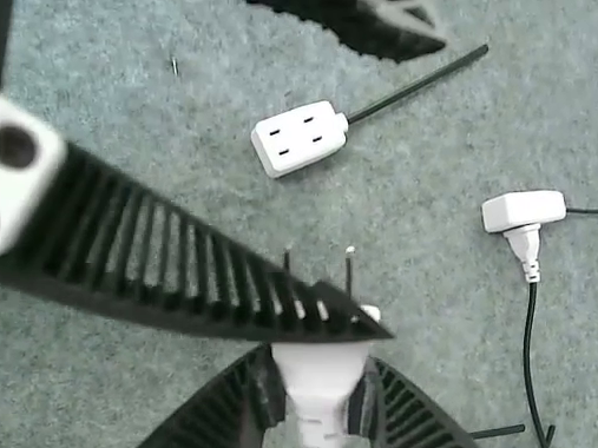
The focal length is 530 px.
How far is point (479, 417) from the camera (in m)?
0.35
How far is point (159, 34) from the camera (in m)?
0.30
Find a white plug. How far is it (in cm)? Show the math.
Position in the image: (302, 134)
Edge pixels: (257, 154), (345, 117)
Span in the image = √((345 - 257)² + (154 - 117)²) = 95 px
True span ≈ 5.8 cm
Depth = focal length × true span / span in the image = 530 × 5.8 / 95 = 32.4 cm
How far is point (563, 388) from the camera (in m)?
0.37
